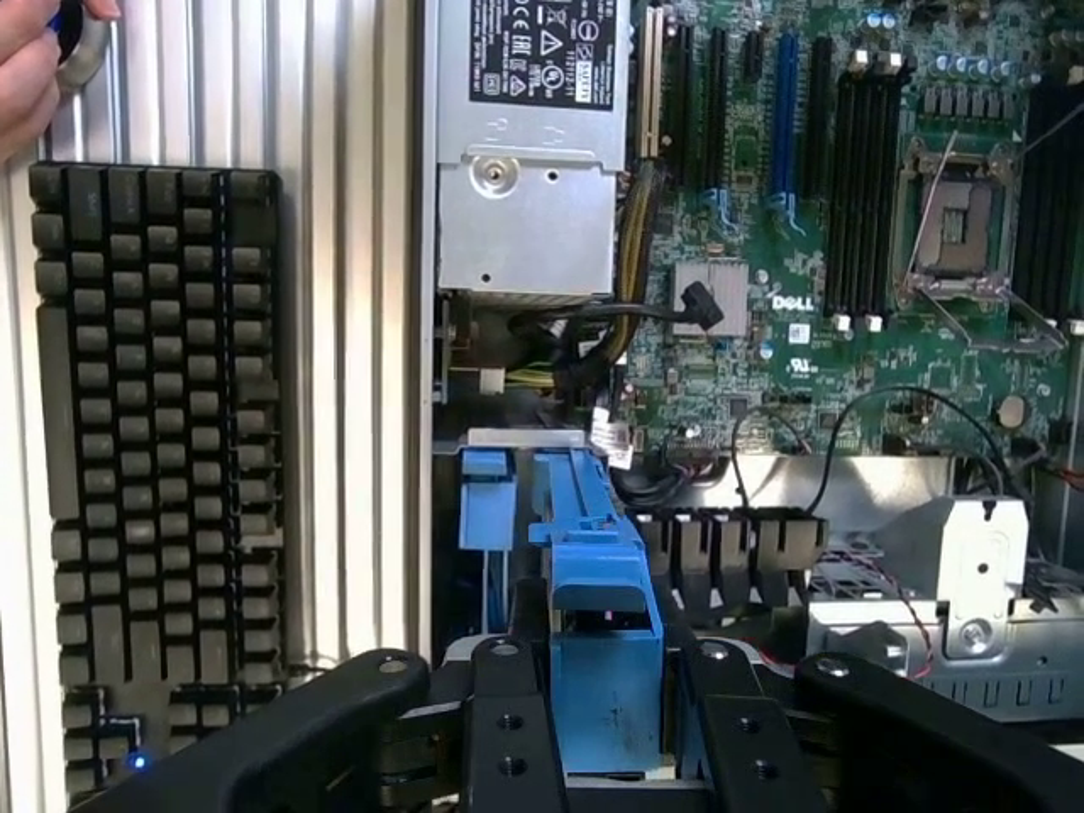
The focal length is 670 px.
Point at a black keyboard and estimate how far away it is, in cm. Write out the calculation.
Location: (156, 271)
Edge pixels: (49, 482), (280, 476)
Size in pixels = sqrt((280 - 49)^2 + (482 - 476)^2) = 231 px
True size: about 12.0 cm
Distance = focal length * true size / size in pixels = 670 * 12.0 / 231 = 34.8 cm
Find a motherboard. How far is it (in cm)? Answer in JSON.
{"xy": [874, 207], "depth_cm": 40.0}
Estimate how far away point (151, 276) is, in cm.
34.9
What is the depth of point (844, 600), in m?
0.34
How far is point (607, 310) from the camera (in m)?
0.30
